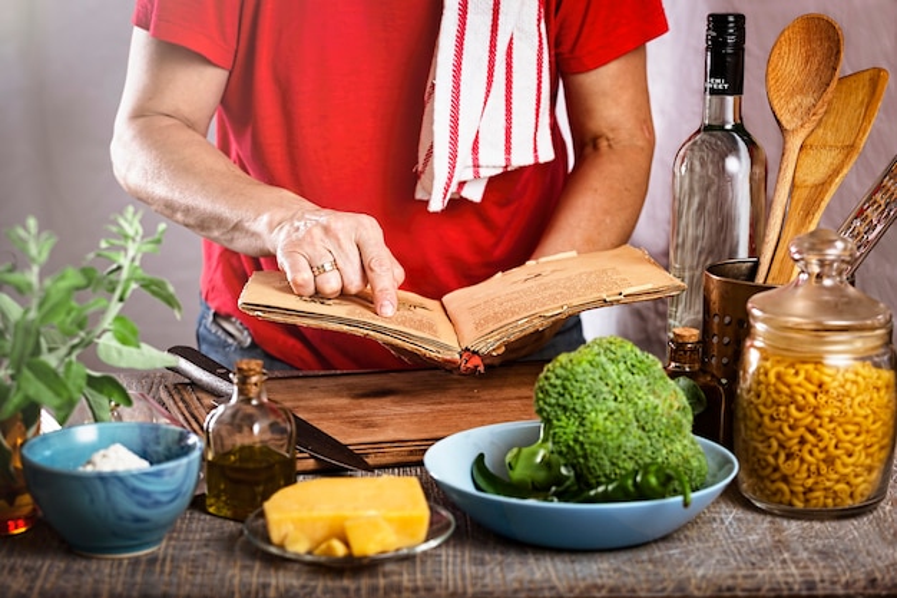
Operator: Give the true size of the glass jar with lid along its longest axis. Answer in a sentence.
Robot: At full length, the glass jar with lid measures close to 0.19 meters.
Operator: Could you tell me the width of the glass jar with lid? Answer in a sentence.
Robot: In reality, the glass jar with lid is 0.10 meters wide.
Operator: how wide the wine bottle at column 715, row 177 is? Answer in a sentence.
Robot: For the wine bottle at column 715, row 177, the width is 0.08 meters.
